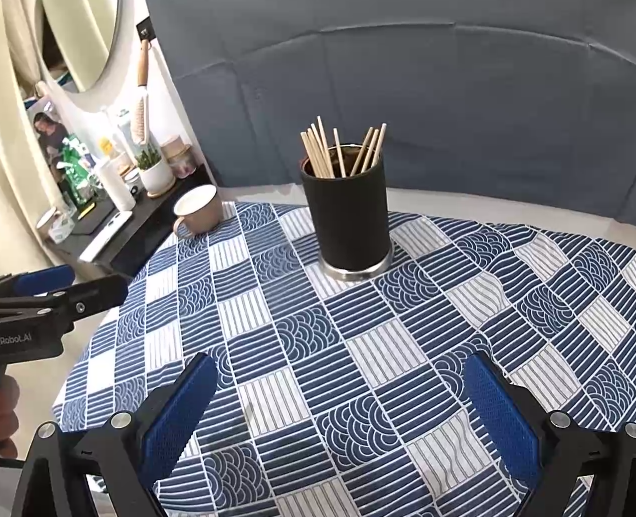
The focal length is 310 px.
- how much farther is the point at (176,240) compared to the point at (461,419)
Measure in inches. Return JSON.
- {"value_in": 14.0}
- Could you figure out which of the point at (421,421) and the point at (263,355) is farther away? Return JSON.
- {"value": "point at (263,355)"}
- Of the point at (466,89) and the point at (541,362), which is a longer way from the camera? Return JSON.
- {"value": "point at (466,89)"}
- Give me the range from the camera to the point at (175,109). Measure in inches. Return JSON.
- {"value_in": 24.5}
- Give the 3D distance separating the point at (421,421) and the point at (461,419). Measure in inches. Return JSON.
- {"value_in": 1.7}
